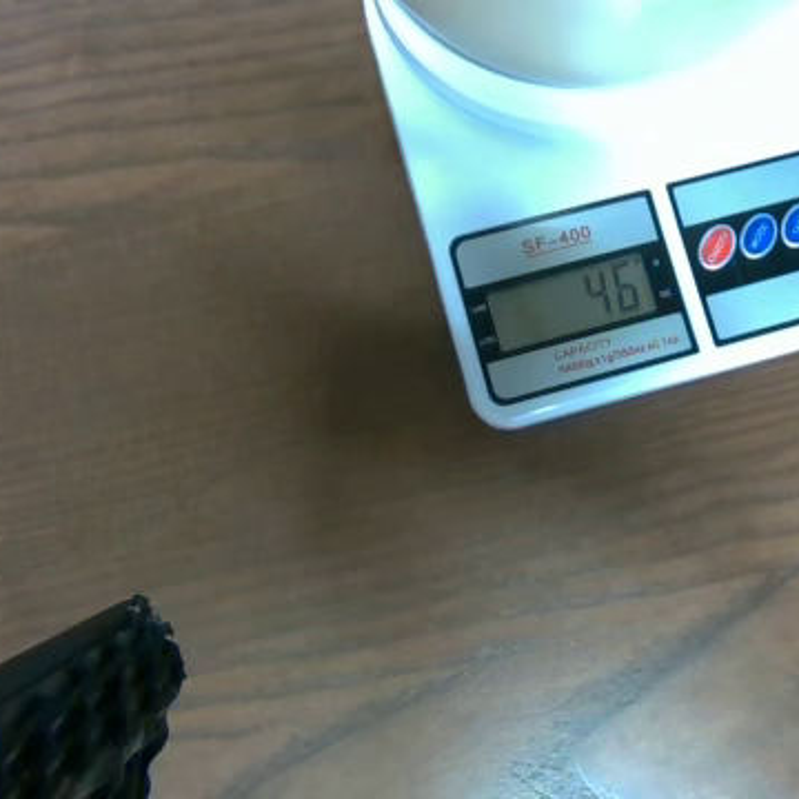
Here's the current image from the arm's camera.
Could you tell me how long the grey display at column 595, row 296 is in the real world in metres? Just the number. 0.051
Give me the width of the grey display at column 595, row 296, please. (in metres) Just the number. 0.019
Please report the distance between the lens and the grey display at column 595, row 296. (in metres) Just the number. 0.227
